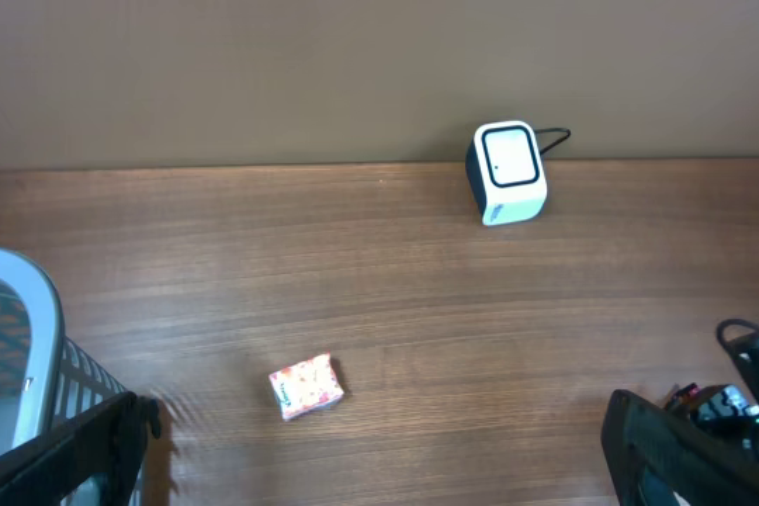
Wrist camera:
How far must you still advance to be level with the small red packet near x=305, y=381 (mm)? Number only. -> 322
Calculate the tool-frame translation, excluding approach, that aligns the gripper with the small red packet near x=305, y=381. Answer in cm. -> left 7.9; down 27.8
